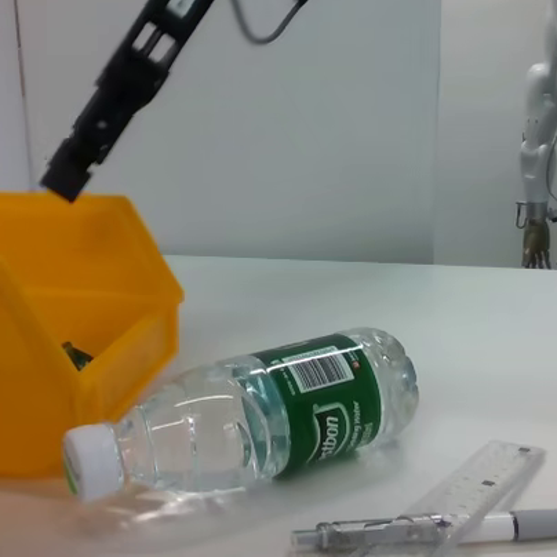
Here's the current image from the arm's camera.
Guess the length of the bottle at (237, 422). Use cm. 17.6 centimetres
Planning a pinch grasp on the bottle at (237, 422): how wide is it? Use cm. 5.8 centimetres
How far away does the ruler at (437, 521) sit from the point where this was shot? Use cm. 35.6 centimetres
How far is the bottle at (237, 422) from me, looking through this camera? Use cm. 38.6 centimetres
